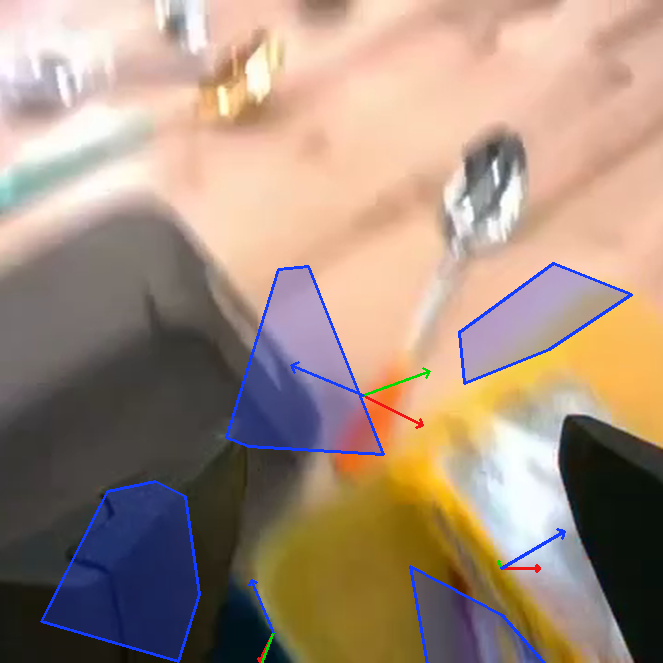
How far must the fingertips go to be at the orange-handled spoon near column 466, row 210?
9.5 inches.
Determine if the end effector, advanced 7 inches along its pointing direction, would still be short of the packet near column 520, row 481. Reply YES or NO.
NO.
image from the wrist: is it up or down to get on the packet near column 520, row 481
Down.
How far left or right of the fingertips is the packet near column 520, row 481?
Right: 2.0 inches.
